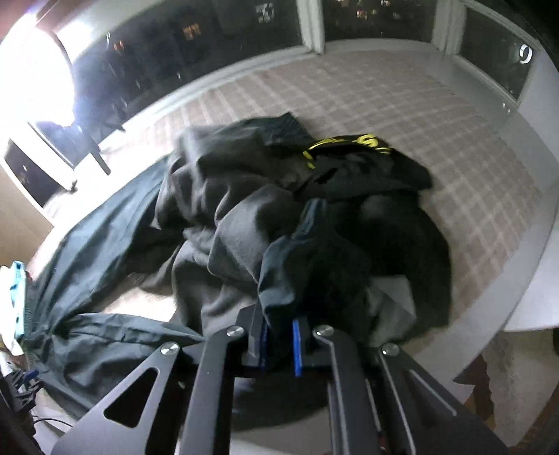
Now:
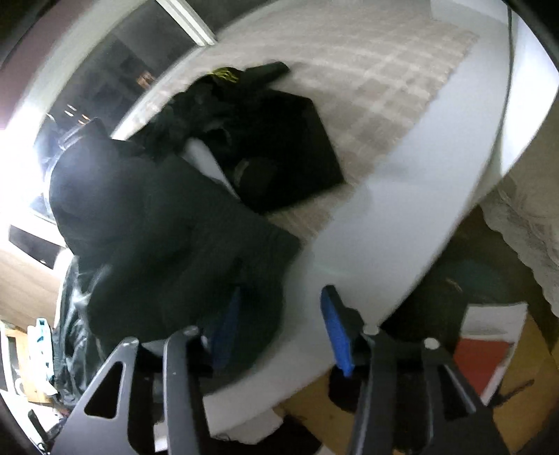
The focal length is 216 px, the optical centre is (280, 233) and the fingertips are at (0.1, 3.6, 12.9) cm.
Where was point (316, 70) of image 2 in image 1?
[448, 200]
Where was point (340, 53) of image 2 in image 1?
[464, 188]
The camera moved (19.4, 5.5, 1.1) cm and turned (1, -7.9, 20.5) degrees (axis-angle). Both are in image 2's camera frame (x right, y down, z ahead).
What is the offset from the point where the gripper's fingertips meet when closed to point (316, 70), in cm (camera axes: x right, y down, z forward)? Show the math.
Same point in image 1: (448, 200)
Lens distortion: too large to triangulate
Depth by eye ≈ 18.8 cm
Right of the camera ≈ 3.9 cm
Down from the camera ≈ -18.0 cm
From the fingertips = (right, down, depth) - fingertips = (3.9, -18.0, 18.8) - (0.1, 3.6, 12.9) = (3.8, -21.6, 5.9) cm
Between the fingers? no
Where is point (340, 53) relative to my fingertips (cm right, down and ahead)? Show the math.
Same point in image 1: (464, 188)
Lens distortion: too large to triangulate
Depth by eye ≈ 18.6 cm
Right of the camera ≈ 7.3 cm
Down from the camera ≈ -21.7 cm
From the fingertips = (right, down, depth) - fingertips = (7.3, -21.7, 18.6) - (0.1, 3.6, 12.9) = (7.2, -25.3, 5.7) cm
Between the fingers? no
